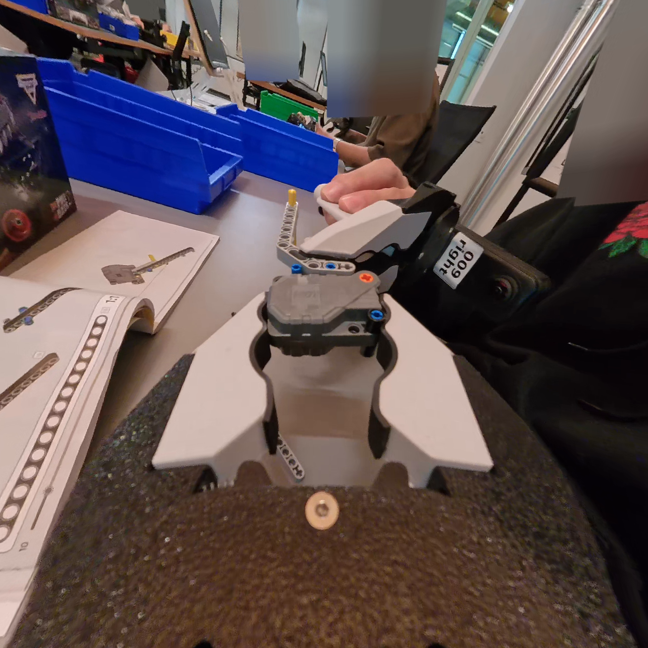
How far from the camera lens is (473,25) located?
3485mm

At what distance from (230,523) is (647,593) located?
0.915ft

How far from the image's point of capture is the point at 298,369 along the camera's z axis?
25.3 centimetres

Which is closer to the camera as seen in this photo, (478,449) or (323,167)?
(478,449)

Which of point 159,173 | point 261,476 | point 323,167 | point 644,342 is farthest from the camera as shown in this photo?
point 323,167

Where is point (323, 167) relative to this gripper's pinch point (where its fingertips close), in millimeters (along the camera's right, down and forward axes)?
(0, -363, 502)

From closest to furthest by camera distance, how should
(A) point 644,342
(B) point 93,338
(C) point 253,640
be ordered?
(C) point 253,640 < (B) point 93,338 < (A) point 644,342

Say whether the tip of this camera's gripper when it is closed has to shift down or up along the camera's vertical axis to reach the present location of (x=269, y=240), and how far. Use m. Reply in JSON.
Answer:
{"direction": "up", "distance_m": 0.116}

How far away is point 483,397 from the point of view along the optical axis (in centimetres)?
7.8

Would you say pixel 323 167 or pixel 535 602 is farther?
pixel 323 167

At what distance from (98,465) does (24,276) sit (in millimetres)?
277

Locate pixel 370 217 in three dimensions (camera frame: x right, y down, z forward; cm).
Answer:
(2.5, -5.6, 14.5)

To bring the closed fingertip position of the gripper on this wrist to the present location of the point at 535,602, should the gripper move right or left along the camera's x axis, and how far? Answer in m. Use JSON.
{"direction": "right", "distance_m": 0.031}

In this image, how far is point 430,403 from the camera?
76mm

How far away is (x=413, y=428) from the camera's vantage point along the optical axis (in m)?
0.069

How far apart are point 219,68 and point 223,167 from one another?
30.79 inches

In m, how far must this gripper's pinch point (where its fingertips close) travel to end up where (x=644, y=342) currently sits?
0.240

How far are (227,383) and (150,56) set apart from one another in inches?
174.84

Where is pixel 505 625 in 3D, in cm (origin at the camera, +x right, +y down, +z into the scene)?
(2.5, 4.2, 3.8)

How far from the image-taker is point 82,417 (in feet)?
0.494

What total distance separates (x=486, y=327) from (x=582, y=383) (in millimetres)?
106

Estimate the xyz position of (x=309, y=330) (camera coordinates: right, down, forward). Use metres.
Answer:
(-0.006, 0.003, 0.108)

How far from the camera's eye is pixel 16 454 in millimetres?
137

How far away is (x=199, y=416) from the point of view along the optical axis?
7.1 cm

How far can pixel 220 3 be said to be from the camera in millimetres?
4817

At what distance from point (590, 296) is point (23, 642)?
34.2 centimetres

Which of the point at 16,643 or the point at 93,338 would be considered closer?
the point at 16,643
